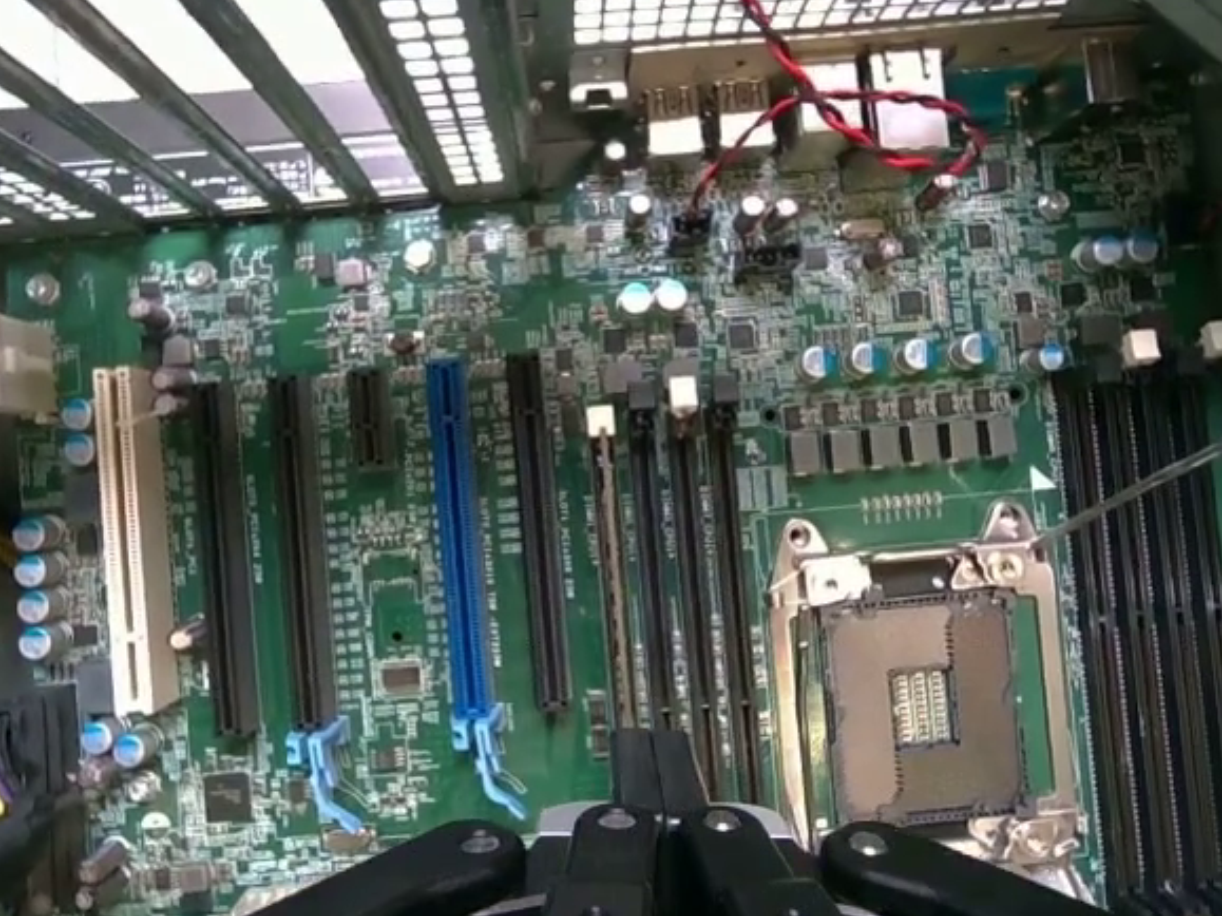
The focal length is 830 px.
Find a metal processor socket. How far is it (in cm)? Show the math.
Position in the image: (927, 697)
Edges: (774, 686), (1062, 662)
Size in pixels = sqrt((1062 - 774)^2 + (686 - 662)^2) = 289 px
Physical size ≈ 7.7 cm
Distance = focal length * physical size / size in pixels = 830 * 7.7 / 289 = 22.1 cm
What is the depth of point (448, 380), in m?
0.212
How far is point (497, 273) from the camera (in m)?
0.222
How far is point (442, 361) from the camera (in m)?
0.210
